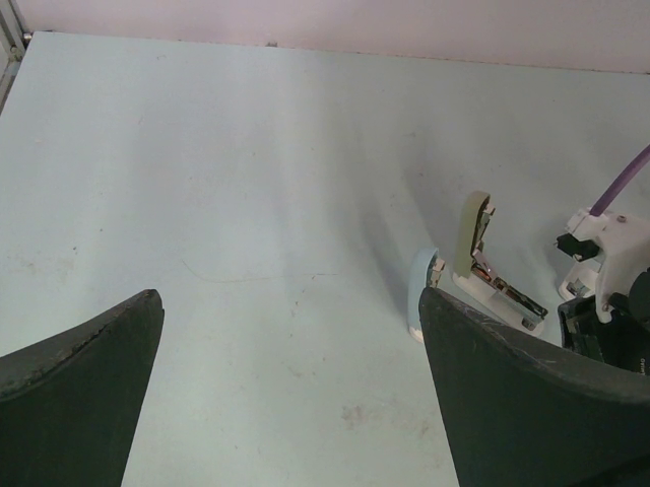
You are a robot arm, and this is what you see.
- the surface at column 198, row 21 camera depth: 62.2 centimetres
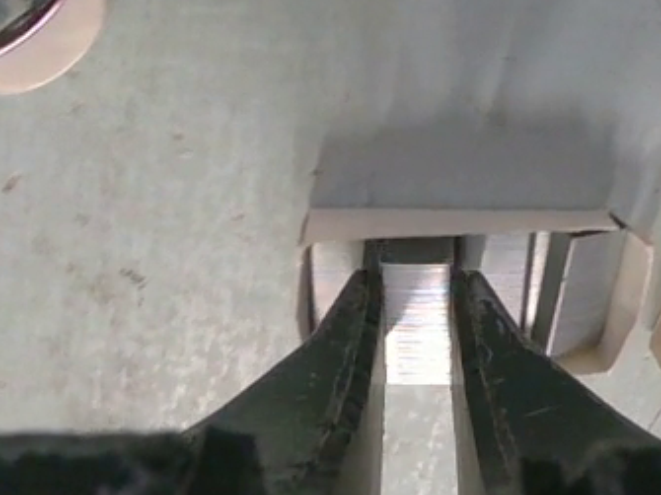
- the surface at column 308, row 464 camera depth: 7.3 centimetres
